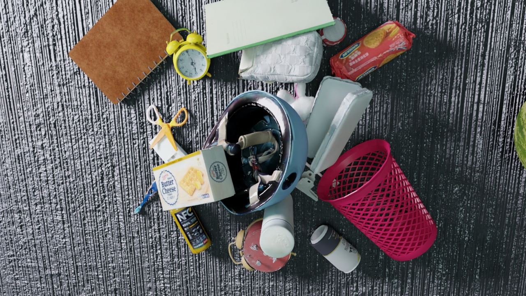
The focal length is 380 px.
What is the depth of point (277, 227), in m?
0.78
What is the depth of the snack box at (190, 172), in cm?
80.0
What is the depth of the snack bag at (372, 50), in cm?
79.9
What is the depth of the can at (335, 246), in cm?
90.3
